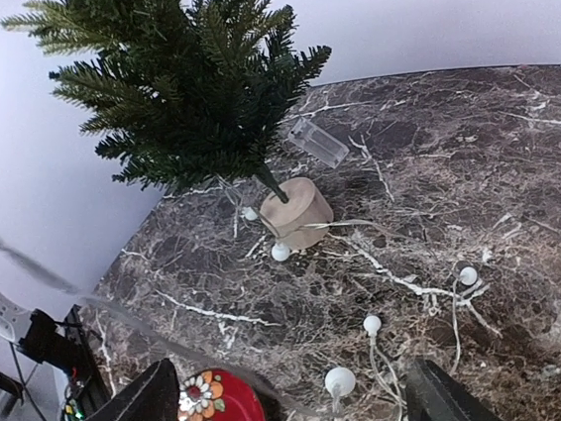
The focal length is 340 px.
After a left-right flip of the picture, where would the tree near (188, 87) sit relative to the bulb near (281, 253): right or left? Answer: Right.
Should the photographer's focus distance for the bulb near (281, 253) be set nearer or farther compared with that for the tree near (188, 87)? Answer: Farther.
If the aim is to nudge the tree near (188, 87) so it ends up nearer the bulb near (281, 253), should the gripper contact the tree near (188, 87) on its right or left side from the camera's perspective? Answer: Left.
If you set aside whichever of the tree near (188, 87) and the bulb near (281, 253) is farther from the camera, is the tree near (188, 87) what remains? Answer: Yes.
